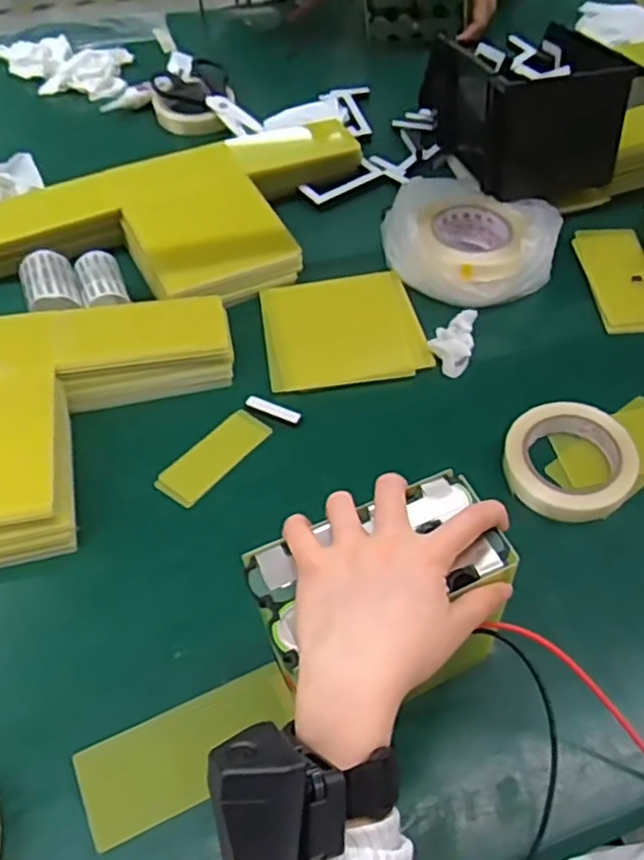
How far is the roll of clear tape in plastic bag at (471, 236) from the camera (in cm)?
71.3
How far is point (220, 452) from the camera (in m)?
0.590
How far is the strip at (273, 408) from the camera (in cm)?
62.1
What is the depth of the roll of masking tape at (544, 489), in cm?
58.4
